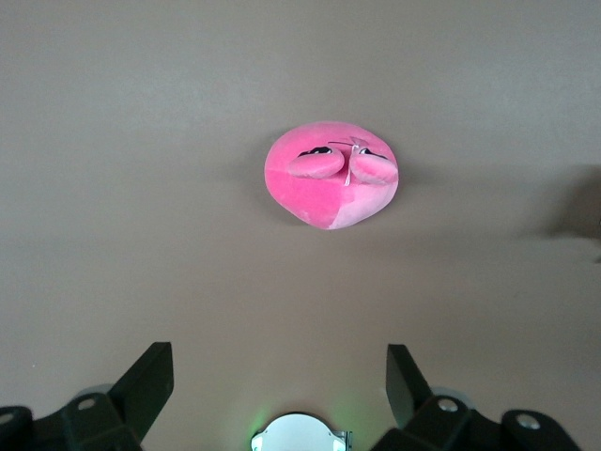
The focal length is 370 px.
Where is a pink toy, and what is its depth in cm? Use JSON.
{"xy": [331, 171], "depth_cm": 38.7}
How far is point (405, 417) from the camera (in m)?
0.121
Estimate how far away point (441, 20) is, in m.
0.488
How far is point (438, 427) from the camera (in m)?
0.095
